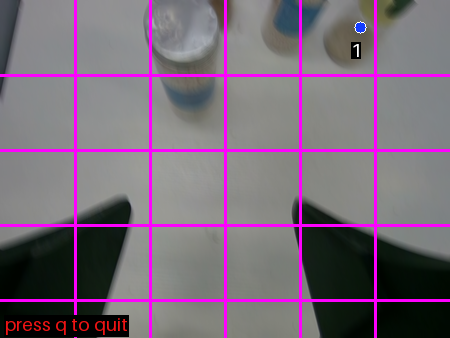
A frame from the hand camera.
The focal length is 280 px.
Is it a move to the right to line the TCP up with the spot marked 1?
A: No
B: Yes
B
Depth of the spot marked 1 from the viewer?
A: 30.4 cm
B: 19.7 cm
A
